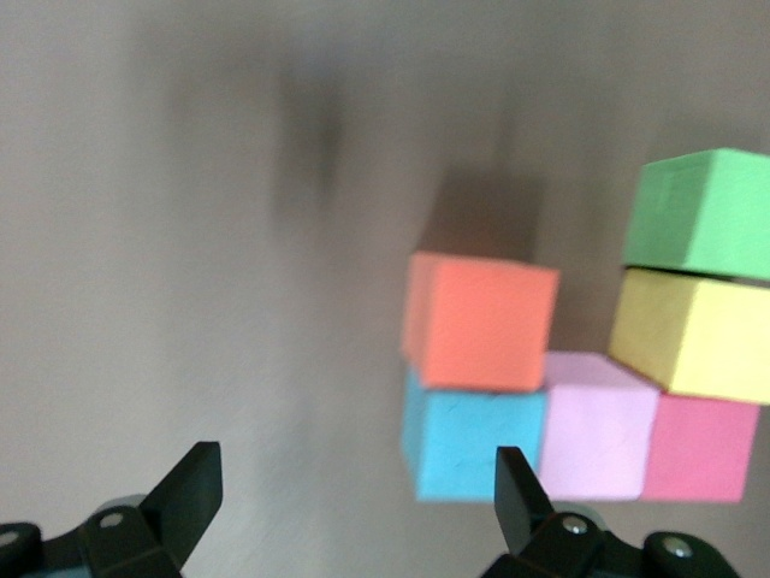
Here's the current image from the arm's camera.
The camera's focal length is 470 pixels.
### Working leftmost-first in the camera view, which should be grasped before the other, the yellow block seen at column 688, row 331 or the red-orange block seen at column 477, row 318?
the red-orange block

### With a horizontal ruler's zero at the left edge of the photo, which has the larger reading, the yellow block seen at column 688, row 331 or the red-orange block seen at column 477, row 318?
the yellow block

